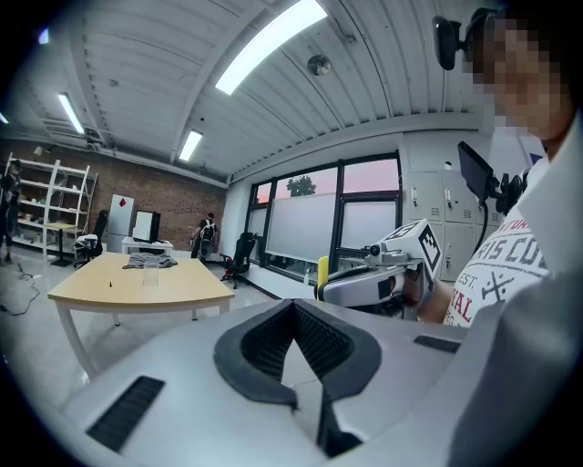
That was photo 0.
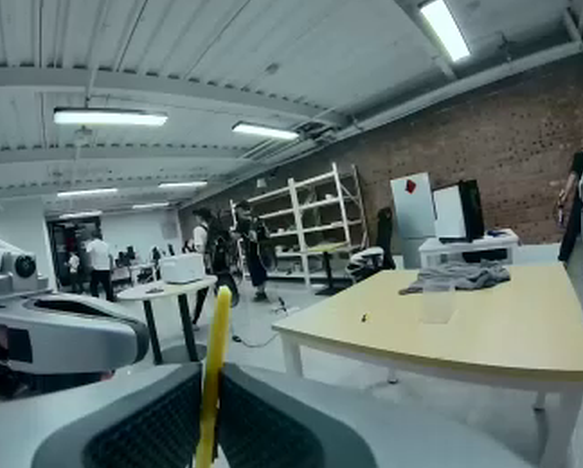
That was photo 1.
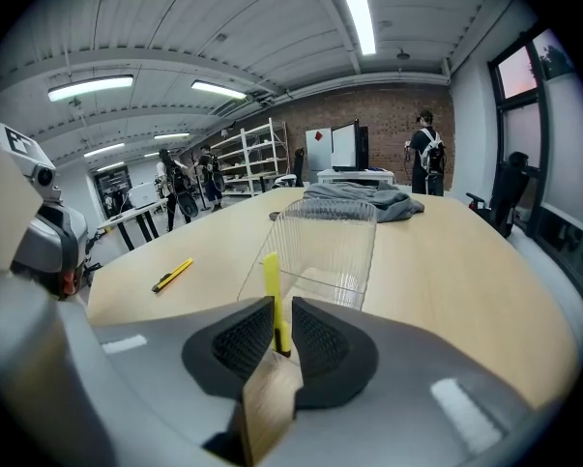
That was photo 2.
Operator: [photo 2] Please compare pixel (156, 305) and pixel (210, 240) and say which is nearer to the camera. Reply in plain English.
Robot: Of pixel (156, 305) and pixel (210, 240), the lower depth value goes to pixel (156, 305).
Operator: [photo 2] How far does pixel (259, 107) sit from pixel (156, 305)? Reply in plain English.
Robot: The actual distance between pixel (156, 305) and pixel (259, 107) is close to 4.94 m.
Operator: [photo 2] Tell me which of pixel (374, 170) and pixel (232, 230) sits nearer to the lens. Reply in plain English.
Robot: Out of pixel (374, 170) and pixel (232, 230), closest to the camera is pixel (232, 230).
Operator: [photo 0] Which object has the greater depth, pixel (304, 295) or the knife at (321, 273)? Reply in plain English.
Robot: Of pixel (304, 295) and the knife at (321, 273), the camera is farther from pixel (304, 295).
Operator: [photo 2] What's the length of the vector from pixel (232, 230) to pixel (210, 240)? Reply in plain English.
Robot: Taking depth into account, pixel (232, 230) and pixel (210, 240) are 0.07 m apart.
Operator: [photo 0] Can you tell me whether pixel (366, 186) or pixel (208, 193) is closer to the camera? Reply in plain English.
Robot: From the camera's viewpoint, the closer of pixel (366, 186) and pixel (208, 193) is pixel (366, 186).
